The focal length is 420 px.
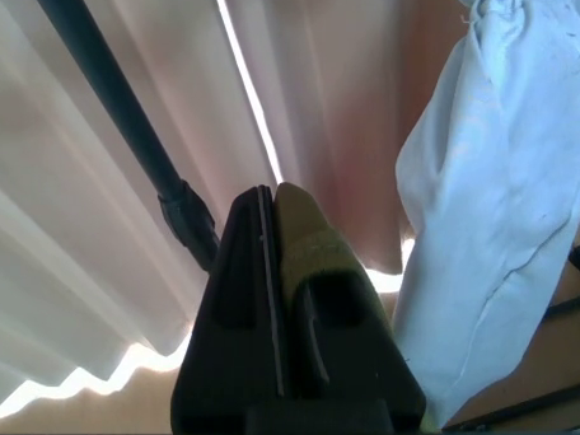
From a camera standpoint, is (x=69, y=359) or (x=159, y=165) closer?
(x=159, y=165)

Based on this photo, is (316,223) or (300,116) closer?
(316,223)

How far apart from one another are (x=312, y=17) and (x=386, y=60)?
0.14m

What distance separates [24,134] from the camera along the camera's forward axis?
1.724ft

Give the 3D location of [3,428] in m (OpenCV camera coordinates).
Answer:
(-0.832, 0.616, 1.084)

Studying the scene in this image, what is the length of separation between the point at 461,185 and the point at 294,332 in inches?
4.29

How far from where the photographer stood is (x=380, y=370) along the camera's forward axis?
0.08 meters

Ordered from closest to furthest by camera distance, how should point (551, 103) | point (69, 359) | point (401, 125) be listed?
point (551, 103)
point (401, 125)
point (69, 359)

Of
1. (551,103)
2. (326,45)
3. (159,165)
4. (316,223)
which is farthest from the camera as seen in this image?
(326,45)

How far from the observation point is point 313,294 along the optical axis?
8.8 centimetres

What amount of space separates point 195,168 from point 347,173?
281 mm

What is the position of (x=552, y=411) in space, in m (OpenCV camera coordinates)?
(0.524, 0.391, 0.879)

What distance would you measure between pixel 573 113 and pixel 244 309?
150 millimetres

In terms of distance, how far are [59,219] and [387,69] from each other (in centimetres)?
57.6

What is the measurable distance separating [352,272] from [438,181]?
88 millimetres

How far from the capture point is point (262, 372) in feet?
0.24

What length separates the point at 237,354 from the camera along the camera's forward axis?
0.07 metres

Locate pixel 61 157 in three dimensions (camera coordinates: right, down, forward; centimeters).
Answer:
(-34.1, -9.1, 57.4)

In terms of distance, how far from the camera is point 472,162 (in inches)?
6.31

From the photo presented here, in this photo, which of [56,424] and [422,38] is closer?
[422,38]

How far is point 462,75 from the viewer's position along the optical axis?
15.0 cm

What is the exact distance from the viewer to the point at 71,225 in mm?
671

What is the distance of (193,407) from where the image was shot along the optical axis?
67 millimetres
